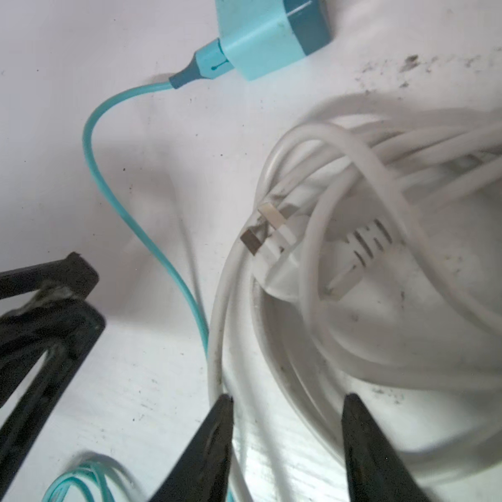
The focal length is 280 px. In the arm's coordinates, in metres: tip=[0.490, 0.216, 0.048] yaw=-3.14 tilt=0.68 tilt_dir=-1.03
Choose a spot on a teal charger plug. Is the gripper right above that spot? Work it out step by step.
Teal charger plug: at (271, 32)
Spot straight below the gripper: (314, 376)
Gap right in the picture ≈ -0.009 m
Gap up in the picture ≈ 0.136 m
Picture right, in the arm's axes = (cos(yaw), sin(yaw)) = (cos(-3.14), sin(-3.14)) = (-1.000, -0.002)
Picture up, in the arm's axes = (-sin(yaw), cos(yaw)) = (0.002, -1.000)
Move = gap right × picture right + gap up × picture up = -0.009 × (-1.000, -0.002) + 0.136 × (0.002, -1.000) = (0.009, -0.136) m
Target = tip + move = (0.490, 0.216) + (0.009, -0.136) = (0.499, 0.080) m
Length of the move = √(0.009² + (-0.136)²) = 0.136 m
Lined up (within 0.02 m)? 0.136 ≥ 0.02, so no
